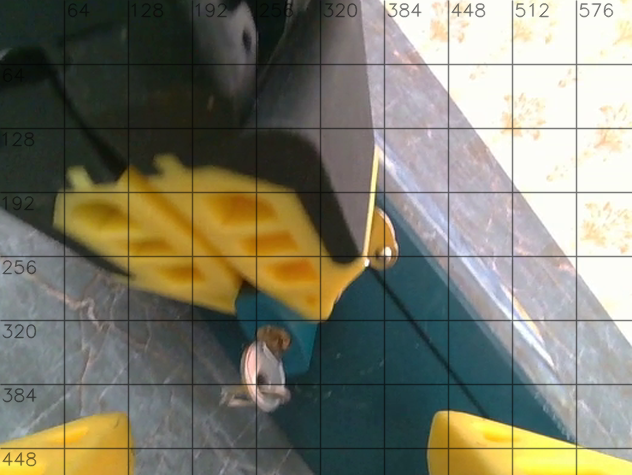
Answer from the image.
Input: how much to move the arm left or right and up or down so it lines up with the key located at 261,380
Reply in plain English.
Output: 0.5 cm to the left and 0.5 cm up to line up with the key located at 261,380.
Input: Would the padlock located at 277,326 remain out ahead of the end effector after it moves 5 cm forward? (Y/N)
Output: N.
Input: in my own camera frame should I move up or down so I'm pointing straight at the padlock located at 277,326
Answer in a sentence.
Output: It has to go up to point at the padlock located at 277,326.
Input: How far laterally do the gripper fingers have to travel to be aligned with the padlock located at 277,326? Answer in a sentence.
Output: It comes to 0.1 cm to the left.
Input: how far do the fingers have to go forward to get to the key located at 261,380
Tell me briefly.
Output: 1.1 cm.
